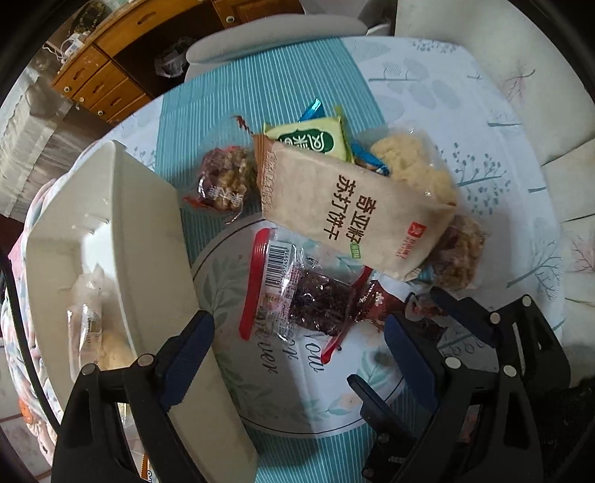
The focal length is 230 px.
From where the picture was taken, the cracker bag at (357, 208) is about 12.2 cm away.
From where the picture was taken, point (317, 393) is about 15.8 cm away.
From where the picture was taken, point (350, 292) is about 15.1 cm away.
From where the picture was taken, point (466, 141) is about 15.4 cm away.
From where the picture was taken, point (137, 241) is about 12.2 cm away.
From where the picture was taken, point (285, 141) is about 13.3 cm away.
